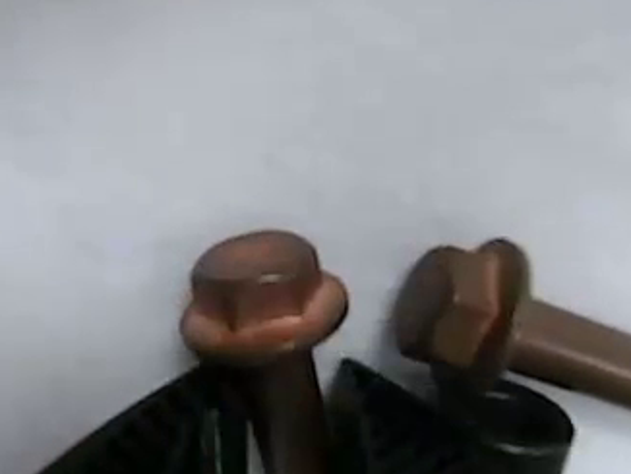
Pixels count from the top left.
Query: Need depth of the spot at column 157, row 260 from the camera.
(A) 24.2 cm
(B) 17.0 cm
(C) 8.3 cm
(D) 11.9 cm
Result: (D)
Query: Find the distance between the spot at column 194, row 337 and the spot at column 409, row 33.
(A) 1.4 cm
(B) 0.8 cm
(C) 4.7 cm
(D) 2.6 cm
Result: (C)
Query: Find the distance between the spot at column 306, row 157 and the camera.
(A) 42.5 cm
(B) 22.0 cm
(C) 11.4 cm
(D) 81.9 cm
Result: (C)
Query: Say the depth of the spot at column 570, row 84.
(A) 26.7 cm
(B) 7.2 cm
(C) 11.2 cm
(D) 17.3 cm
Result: (C)
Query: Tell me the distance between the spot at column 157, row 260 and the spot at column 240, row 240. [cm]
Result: 1.2 cm
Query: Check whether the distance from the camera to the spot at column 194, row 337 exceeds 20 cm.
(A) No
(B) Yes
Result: (A)
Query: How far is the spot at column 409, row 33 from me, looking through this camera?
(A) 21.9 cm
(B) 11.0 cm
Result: (B)
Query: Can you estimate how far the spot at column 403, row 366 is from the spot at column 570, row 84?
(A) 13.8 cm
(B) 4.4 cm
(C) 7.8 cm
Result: (B)
